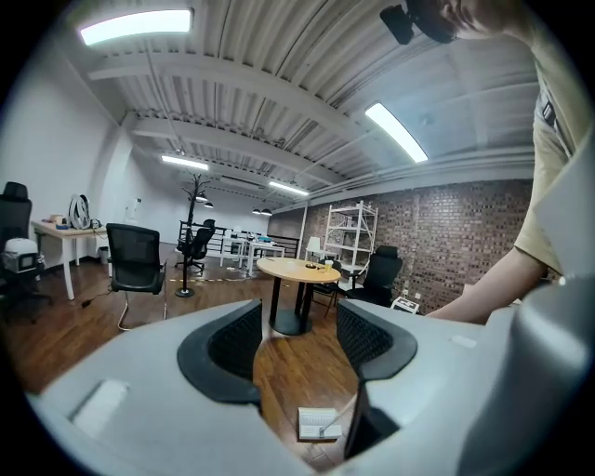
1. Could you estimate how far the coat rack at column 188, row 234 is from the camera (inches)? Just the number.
63.1
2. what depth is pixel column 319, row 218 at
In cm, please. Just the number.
468.1
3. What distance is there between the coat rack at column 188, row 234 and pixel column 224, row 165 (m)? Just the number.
3.038
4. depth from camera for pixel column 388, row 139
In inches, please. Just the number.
71.3
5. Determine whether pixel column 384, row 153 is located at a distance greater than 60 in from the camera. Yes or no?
Yes
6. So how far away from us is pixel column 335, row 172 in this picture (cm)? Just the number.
346.0
